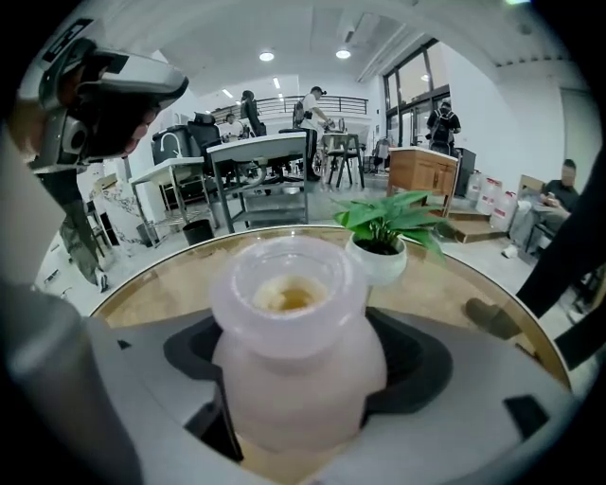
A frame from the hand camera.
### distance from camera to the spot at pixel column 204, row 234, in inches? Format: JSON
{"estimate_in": 37.6}

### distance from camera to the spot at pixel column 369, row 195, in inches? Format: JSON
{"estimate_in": 55.7}

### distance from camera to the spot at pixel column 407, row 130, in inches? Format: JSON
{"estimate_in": 139.3}

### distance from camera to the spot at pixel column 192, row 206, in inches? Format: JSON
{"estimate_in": 57.5}

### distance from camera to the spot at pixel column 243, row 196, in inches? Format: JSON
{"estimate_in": 54.8}

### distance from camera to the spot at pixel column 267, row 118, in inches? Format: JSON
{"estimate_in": 218.5}

